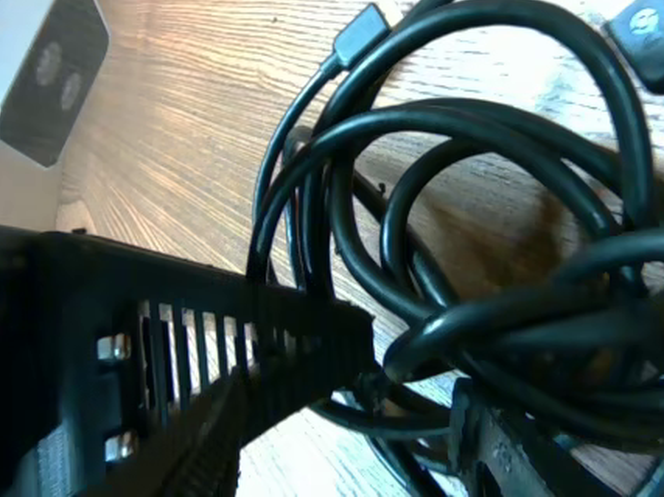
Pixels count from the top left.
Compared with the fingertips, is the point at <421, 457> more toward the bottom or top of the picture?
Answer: bottom
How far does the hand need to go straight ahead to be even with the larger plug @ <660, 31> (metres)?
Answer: 0.038 metres
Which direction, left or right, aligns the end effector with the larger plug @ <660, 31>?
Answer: right
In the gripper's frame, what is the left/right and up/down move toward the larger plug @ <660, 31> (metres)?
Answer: 0.063 metres right, then 0.063 metres up
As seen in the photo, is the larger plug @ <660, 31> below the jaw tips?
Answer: no
